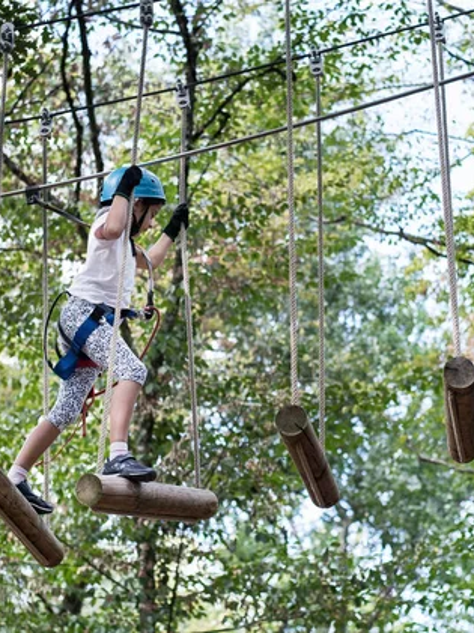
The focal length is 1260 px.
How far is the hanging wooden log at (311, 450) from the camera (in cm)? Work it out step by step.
Opposite edges: (283, 405), (332, 506)
Actual span ~ 31.3 cm
Span in the image = sqrt((332 - 283)**2 + (506 - 405)**2) = 112 px
Distance from the camera = focal length * actual span / span in the image = 1260 * 31.3 / 112 = 352.1 cm
